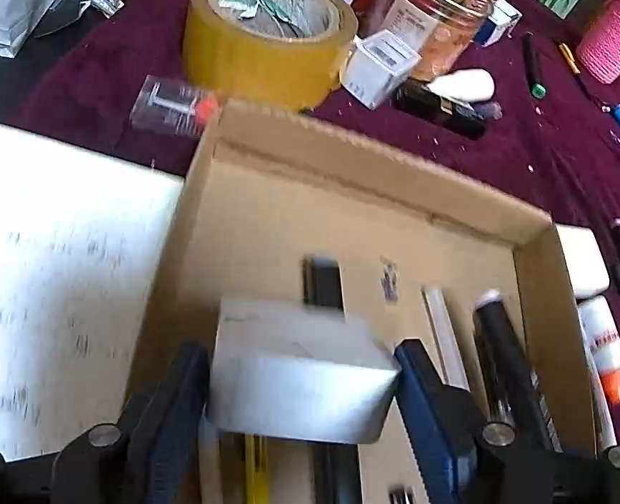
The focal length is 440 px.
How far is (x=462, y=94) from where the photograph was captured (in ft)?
1.052

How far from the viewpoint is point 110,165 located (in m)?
0.199

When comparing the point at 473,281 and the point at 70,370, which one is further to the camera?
the point at 473,281

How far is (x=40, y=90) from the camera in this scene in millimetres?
211

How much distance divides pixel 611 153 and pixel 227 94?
1.441ft

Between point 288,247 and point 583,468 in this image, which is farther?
point 288,247

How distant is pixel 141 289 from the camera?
0.595ft

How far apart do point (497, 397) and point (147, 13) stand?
32.8 cm

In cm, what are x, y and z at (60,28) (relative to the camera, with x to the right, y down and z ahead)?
(-47.3, -42.0, 65.4)

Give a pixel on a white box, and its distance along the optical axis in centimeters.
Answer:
[297, 382], 10.7 centimeters

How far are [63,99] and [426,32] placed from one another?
24.7 centimetres

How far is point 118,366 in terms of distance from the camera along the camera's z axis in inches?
6.45

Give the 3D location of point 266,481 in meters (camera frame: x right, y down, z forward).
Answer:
(-0.016, 0.087, 0.150)

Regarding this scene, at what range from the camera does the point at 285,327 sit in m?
0.124

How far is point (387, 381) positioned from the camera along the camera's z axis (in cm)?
11.1

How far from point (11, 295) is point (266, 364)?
0.128 m

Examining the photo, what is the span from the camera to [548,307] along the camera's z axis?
0.229 m

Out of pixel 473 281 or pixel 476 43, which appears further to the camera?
pixel 476 43
